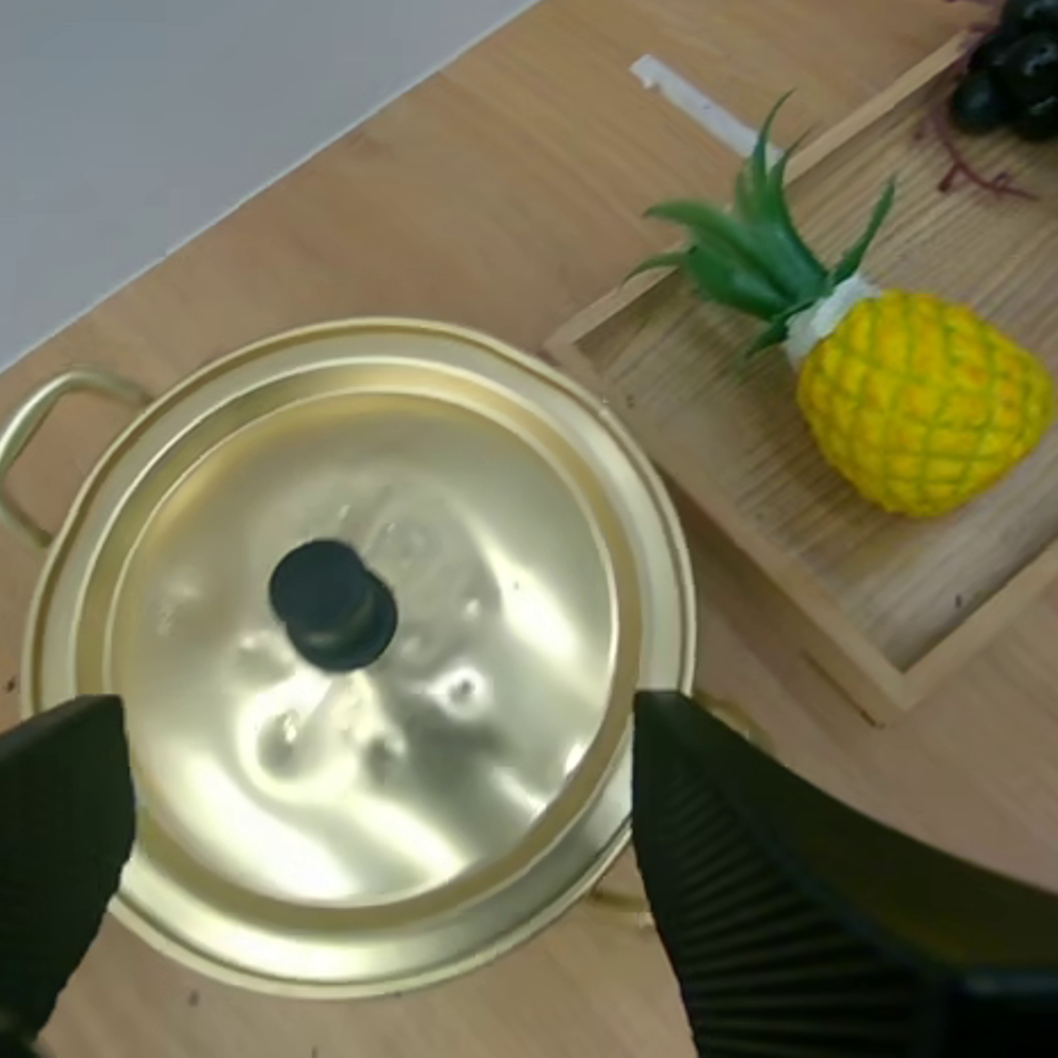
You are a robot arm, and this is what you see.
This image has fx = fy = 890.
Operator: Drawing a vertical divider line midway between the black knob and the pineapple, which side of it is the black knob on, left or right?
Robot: left
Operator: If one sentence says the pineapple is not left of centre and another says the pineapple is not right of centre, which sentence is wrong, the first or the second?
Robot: the second
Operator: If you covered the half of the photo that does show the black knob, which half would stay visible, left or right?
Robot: right
